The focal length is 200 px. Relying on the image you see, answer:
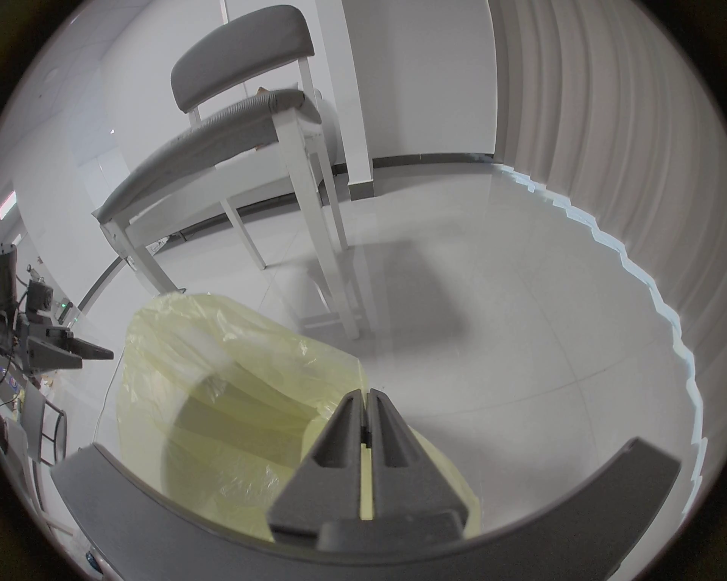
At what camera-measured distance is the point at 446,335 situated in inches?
16.17

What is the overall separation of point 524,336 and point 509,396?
0.151 meters

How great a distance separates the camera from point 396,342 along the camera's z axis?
0.422 metres

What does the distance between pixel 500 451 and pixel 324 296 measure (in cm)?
54.4

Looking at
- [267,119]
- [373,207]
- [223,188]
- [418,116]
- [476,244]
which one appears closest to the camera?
[267,119]

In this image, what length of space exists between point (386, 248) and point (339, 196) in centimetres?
66.2

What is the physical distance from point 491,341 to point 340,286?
34.5 centimetres

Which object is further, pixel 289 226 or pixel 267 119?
pixel 289 226

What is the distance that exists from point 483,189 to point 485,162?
2.675 ft

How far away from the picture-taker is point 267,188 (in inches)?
37.96

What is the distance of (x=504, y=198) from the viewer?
2.845ft

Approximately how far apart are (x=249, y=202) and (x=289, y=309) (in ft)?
2.946

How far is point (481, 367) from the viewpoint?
13.57 inches

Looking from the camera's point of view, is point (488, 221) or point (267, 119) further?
point (488, 221)

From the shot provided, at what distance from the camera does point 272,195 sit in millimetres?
990

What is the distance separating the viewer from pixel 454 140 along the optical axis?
4.244 ft

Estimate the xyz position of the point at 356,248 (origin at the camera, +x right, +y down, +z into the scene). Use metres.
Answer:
(-0.026, -0.157, 0.703)

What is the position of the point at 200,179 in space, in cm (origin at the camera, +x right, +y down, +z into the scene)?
(-20.1, -13.8, 17.7)

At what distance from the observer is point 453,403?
1.022ft

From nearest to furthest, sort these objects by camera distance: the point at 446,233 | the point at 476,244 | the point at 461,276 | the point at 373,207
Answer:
the point at 461,276 < the point at 476,244 < the point at 446,233 < the point at 373,207

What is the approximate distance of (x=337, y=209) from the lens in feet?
1.946

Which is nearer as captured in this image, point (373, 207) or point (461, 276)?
point (461, 276)

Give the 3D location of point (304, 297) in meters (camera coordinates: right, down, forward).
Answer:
(-0.174, 0.017, 0.571)
